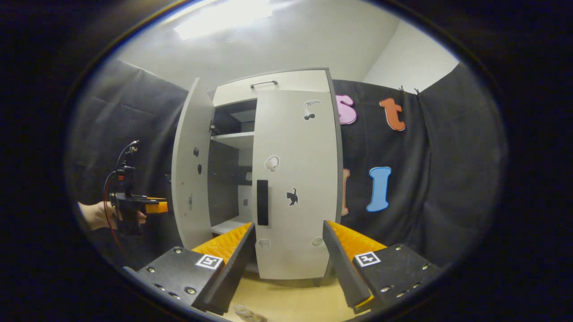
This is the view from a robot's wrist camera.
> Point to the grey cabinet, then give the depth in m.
<287, 84>, 0.481 meters
